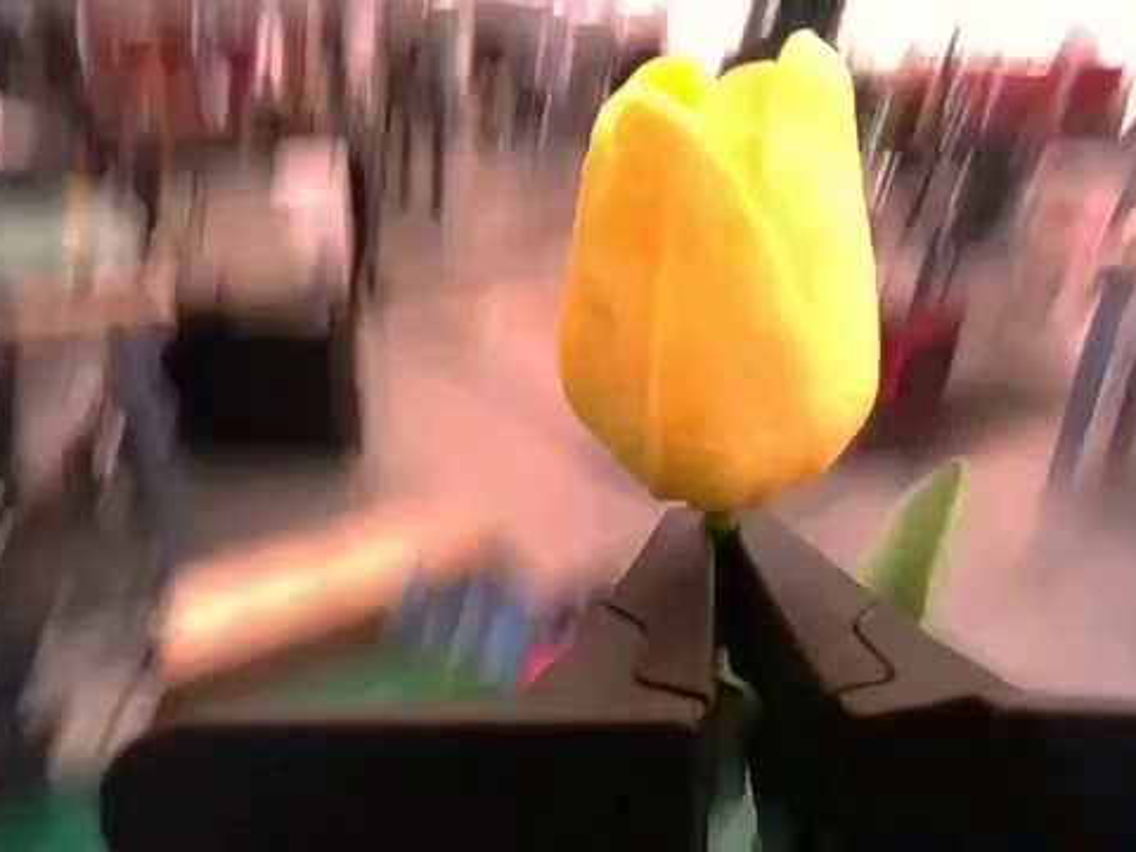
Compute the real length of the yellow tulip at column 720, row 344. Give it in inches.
Approximately 2.1 in.

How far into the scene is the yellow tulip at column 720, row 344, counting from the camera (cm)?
The camera is 8.7 cm from the yellow tulip at column 720, row 344.

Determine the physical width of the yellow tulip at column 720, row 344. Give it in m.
Looks like 0.038 m.

